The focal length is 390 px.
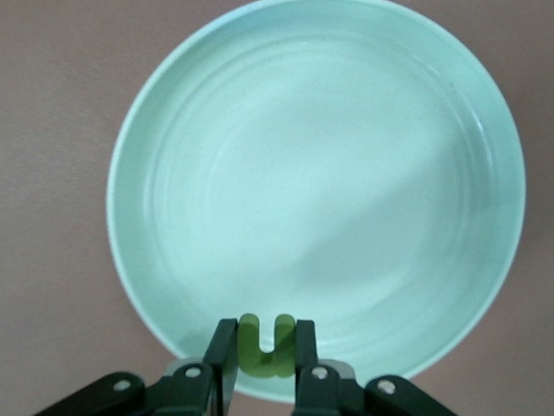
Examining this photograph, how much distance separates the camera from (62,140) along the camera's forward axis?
0.197m

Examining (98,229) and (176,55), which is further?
(98,229)

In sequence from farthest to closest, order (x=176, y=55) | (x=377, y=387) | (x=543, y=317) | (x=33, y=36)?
1. (x=543, y=317)
2. (x=33, y=36)
3. (x=176, y=55)
4. (x=377, y=387)

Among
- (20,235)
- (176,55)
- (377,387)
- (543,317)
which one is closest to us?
(377,387)

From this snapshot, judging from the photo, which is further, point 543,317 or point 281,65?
point 543,317

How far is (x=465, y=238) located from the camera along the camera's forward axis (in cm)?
20.6

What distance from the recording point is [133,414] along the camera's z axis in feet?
0.355

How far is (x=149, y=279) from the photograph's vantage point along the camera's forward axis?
0.196m

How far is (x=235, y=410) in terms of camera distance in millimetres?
236

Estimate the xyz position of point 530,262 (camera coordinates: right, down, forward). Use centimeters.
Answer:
(14.8, 3.2, 22.2)

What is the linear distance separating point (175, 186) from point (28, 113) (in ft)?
0.256

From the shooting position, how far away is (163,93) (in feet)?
0.577

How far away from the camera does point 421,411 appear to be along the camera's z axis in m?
0.099

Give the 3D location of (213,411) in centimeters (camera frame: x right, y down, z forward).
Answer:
(-1.9, 6.2, 12.1)

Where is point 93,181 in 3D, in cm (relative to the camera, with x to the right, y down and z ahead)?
(-9.3, -1.3, 20.2)

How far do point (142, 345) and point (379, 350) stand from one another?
0.434ft

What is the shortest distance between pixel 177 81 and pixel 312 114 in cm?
6.5

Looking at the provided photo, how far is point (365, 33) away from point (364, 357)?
0.551ft

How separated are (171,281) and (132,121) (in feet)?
0.269

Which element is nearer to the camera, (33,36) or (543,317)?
(33,36)

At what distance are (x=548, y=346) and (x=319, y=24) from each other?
0.233m

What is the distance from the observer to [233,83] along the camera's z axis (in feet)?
0.615

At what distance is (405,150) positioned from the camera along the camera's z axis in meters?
0.199
